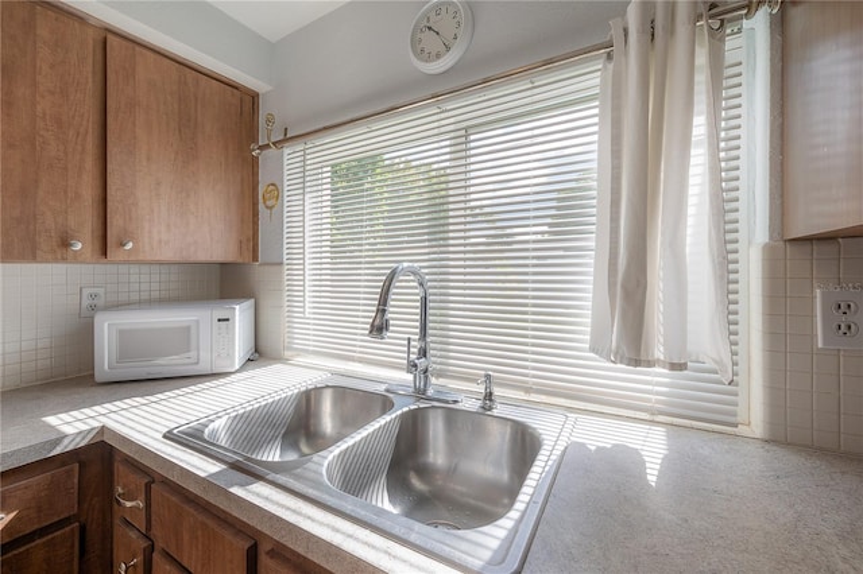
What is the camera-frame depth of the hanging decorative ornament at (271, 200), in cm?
175.4
